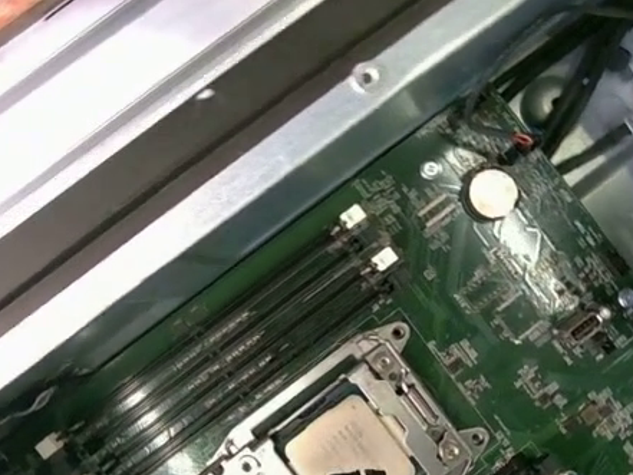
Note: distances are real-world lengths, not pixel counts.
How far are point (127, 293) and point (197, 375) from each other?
6.05 inches

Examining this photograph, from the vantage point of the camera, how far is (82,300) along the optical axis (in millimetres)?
87

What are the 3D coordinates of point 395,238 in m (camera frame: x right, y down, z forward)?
(0.033, 0.001, 0.239)

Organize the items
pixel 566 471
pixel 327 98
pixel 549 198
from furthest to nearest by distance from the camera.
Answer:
pixel 549 198
pixel 566 471
pixel 327 98

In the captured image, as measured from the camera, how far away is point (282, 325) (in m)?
0.234

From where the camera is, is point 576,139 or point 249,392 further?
point 576,139

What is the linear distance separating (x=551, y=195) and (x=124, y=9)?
21.0 centimetres

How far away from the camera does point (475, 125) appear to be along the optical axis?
238mm

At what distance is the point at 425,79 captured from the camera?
0.094 metres

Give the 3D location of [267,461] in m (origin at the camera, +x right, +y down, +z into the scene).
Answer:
(-0.020, 0.090, 0.223)

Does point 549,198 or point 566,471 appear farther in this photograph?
point 549,198

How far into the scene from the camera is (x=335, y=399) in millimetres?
228

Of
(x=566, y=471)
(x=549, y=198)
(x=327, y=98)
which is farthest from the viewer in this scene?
(x=549, y=198)

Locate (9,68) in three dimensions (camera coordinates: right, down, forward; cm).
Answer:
(-14.0, -7.7, 26.7)

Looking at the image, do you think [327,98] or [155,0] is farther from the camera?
[155,0]

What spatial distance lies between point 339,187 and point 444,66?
0.474ft

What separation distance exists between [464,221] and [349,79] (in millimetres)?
162

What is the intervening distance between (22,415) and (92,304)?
158 millimetres

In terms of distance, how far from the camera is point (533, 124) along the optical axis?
25.8 centimetres

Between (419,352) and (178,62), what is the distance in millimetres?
171

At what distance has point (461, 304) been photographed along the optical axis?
23.7 cm

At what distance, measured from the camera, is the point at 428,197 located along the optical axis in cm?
24.1

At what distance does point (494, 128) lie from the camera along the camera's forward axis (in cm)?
23.4
